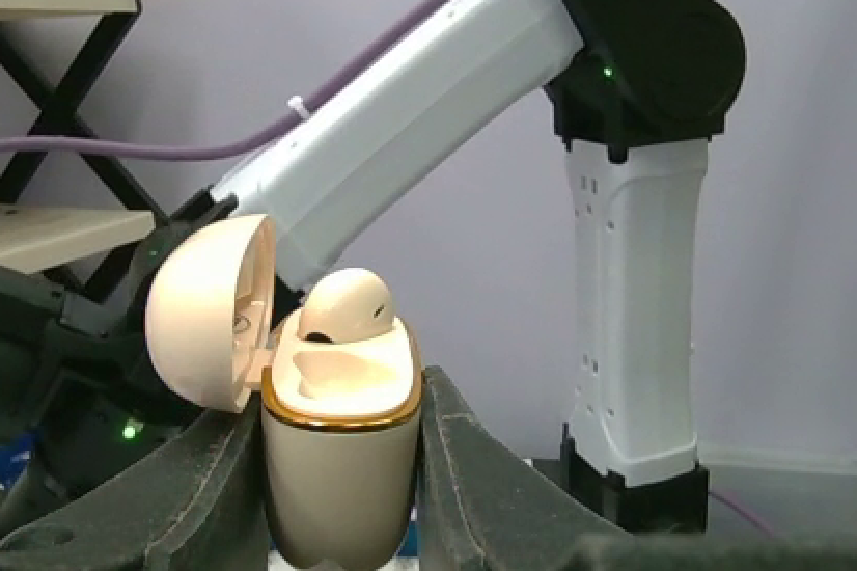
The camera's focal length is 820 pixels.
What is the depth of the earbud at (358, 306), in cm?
13.0
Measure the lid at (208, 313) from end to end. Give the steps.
Real size ≈ 2.9 cm
Opposite edges: (197, 404), (220, 221)
Apparent size = √((220 − 197)² + (404 − 221)²) = 184 px
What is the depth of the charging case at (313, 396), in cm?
12.4
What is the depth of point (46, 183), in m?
0.851
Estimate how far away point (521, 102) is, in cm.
75.8
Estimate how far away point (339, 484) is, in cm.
11.4
